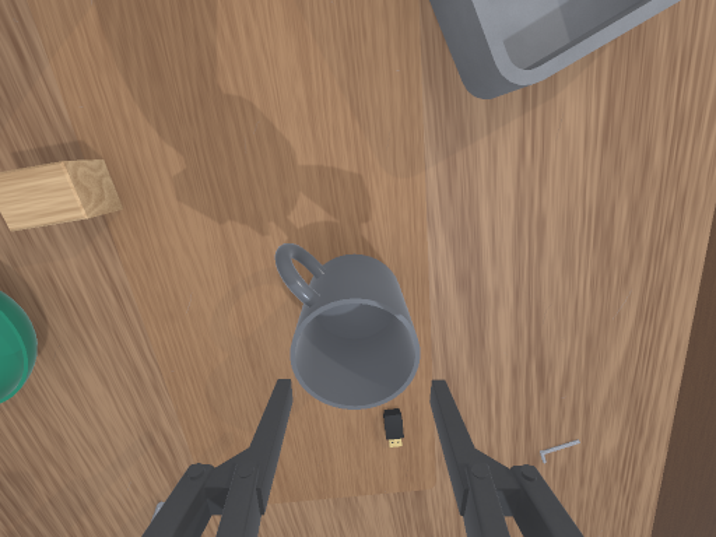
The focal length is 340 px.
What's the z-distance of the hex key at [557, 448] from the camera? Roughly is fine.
33 centimeters.
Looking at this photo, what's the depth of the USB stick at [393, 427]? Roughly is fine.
31 centimeters.
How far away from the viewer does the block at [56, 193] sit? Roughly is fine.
21 centimeters.
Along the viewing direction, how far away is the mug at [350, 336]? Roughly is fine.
29 centimeters.
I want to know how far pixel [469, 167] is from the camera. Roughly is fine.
24 centimeters.
